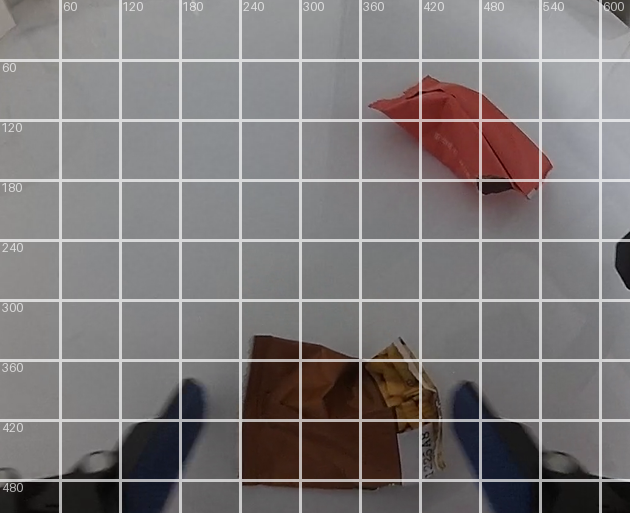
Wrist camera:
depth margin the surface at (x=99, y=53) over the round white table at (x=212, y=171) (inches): 2
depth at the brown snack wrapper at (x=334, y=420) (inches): 4
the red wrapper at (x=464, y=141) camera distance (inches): 5
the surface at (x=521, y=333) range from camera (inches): 5
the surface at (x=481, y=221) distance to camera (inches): 6
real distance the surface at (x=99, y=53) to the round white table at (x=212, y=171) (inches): 6
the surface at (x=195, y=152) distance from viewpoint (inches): 6
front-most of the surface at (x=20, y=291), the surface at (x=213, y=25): surface at (x=20, y=291)
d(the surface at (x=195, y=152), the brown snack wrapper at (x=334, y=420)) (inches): 5
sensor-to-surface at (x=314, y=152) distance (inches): 6
